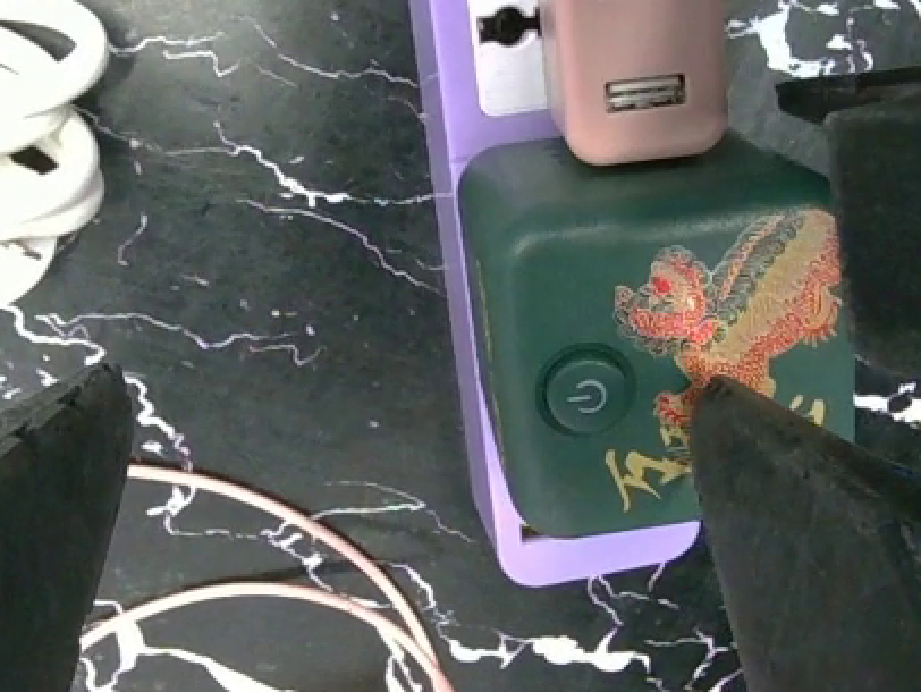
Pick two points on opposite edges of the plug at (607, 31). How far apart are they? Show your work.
Physical span ~ 2.8 cm
Edges: (543, 36), (724, 23)
Span in pixels = sqrt((724 - 543)**2 + (36 - 23)**2) = 181 px
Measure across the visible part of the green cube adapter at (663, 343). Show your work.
Physical span ~ 5.7 cm
Edges: (639, 163), (688, 518)
Span in pixels = sqrt((688 - 639)**2 + (518 - 163)**2) = 358 px
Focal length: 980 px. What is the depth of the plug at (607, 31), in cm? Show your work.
Depth = focal length * physical span / span in pixels = 980 * 2.8 / 181 = 15.2 cm
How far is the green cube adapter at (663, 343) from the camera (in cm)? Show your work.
Depth = focal length * physical span / span in pixels = 980 * 5.7 / 358 = 15.6 cm
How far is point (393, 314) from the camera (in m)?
0.238
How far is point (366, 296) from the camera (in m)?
0.236
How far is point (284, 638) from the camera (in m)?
0.260
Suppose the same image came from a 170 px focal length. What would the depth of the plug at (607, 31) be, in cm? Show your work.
Depth = focal length * physical span / span in pixels = 170 * 2.8 / 181 = 2.6 cm
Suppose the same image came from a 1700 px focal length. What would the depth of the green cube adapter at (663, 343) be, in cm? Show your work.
Depth = focal length * physical span / span in pixels = 1700 * 5.7 / 358 = 27.1 cm
